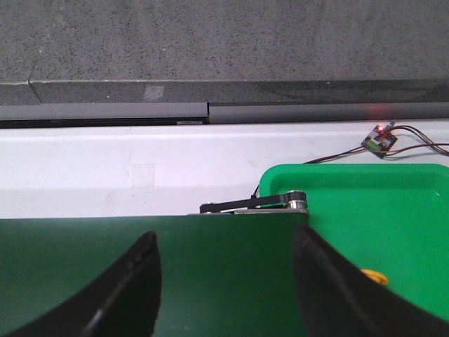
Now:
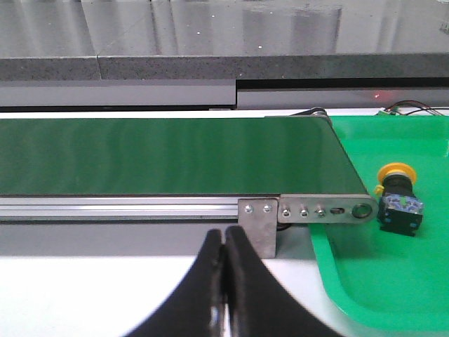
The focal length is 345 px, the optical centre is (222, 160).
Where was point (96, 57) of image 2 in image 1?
[28, 83]
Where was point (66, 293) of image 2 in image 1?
out of view
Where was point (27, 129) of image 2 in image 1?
out of view
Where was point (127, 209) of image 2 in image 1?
out of view
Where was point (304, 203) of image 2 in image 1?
out of view
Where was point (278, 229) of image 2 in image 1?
out of view
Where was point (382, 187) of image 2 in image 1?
hidden
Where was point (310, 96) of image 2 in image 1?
[294, 110]
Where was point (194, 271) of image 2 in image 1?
on the gripper
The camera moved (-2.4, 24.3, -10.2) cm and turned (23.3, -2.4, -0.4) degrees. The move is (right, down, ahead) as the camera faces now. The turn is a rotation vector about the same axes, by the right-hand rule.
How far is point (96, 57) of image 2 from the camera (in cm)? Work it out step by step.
Match in image 1: (28, 83)
Lens distortion: small
Corrected for the turn = (28, 83) rotated by (-23.3, 2.4, 0.4) degrees = (48, 224)
Disparity in y = 224 - 57 = 167 px
Pixels from centre = 224 - 160 = 64 px
Depth = (focal length * move down - pixels from centre * move ahead) / disparity = (345 * 24.3 - 64 * (-10.2)) / 167 = (8383.5 - (-652.8)) / 167 = 9036.3 / 167 = 54.1 cm
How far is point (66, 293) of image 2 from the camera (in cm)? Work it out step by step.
Match in image 1: out of view, so can't triangulate
Estimated depth ~ 29.0 cm
